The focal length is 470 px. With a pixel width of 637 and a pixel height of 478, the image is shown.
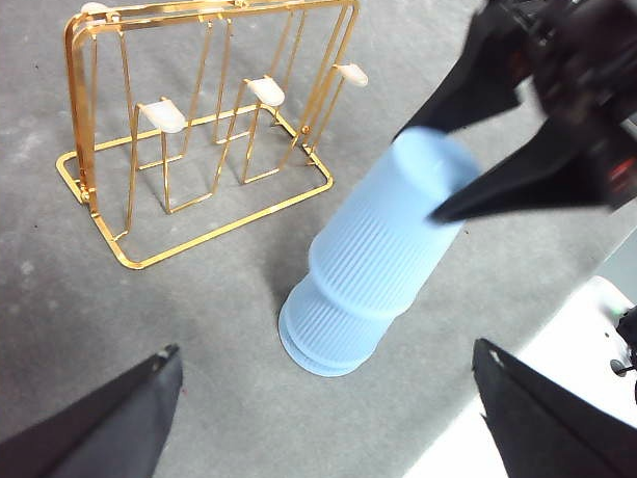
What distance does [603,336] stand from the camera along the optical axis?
1.716 ft

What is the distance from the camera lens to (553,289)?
53.8 cm

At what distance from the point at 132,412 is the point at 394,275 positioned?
0.21m

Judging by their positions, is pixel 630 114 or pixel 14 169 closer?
pixel 630 114

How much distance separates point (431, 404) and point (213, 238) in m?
0.24

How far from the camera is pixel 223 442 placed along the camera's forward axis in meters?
0.34

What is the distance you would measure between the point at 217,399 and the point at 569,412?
31.1cm

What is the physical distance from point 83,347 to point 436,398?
0.950 feet

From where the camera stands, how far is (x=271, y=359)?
0.39 m

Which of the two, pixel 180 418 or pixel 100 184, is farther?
pixel 100 184

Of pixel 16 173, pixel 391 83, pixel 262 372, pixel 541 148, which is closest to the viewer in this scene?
pixel 541 148

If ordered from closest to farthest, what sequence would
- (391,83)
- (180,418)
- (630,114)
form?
(630,114)
(180,418)
(391,83)

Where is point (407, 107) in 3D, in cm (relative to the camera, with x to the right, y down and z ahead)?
(12.1, -17.9, 64.1)

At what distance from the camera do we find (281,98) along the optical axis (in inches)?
13.54

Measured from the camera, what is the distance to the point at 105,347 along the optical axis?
0.35 m

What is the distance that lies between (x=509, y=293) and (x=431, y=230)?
29.3 centimetres

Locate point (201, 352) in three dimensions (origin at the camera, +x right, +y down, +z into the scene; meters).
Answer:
(-0.092, 0.089, 0.371)

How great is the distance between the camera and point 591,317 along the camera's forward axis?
53.3 cm

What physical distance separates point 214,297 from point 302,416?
0.396 feet

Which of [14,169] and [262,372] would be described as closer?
[262,372]

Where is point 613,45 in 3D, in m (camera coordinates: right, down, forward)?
(0.117, -0.077, 0.186)

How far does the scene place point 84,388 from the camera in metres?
0.33

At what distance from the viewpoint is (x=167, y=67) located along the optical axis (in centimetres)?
53.3
